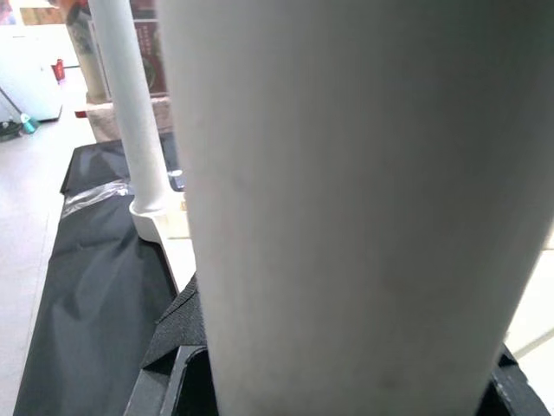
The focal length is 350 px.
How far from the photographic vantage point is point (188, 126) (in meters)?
0.050

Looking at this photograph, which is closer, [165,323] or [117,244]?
[165,323]

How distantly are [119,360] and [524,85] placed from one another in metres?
0.296

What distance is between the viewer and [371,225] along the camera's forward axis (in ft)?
0.155

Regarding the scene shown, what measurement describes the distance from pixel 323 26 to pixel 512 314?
55 mm

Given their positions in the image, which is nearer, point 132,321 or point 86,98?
point 132,321

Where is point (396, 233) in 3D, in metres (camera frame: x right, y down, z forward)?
(0.016, 0.003, 0.047)

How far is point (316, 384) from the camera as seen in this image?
5.9 cm

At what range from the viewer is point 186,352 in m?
0.067

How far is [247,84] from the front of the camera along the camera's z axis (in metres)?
0.044

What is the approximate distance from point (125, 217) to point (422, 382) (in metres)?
0.424

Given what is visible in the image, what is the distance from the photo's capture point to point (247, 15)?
41mm

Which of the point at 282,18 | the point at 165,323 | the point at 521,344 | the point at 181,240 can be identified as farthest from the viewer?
the point at 181,240

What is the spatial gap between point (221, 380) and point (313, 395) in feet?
0.058

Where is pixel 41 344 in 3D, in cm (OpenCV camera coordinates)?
(-19.3, 10.9, 27.9)

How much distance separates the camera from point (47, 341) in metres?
0.281

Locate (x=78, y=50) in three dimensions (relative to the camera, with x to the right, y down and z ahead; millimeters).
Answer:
(-519, -404, 884)

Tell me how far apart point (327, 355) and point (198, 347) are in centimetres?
2.6

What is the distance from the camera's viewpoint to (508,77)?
0.042 metres

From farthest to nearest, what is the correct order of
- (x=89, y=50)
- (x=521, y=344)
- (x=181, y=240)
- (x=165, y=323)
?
(x=89, y=50), (x=181, y=240), (x=521, y=344), (x=165, y=323)

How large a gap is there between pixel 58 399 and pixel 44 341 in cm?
6.1

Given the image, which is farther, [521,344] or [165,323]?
[521,344]

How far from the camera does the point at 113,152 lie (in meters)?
0.623
